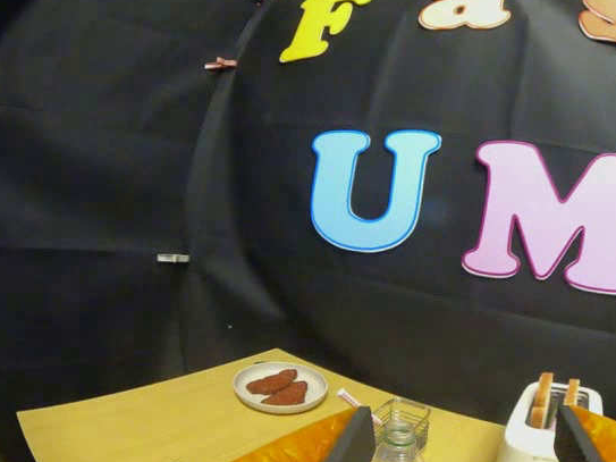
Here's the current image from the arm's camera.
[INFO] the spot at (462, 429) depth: 0.538 m
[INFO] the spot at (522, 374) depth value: 0.582 m
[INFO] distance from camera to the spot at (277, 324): 1.039 m
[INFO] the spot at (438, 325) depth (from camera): 0.705 m
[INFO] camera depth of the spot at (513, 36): 0.640 m
